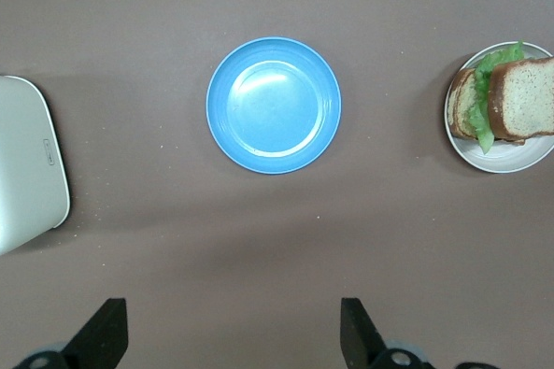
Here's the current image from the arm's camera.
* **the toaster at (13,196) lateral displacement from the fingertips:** Left: 27 cm.
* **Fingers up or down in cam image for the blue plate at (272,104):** Up.
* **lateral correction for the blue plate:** Right: 3 cm.
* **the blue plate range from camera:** 54 cm.
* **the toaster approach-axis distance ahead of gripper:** 25 cm.
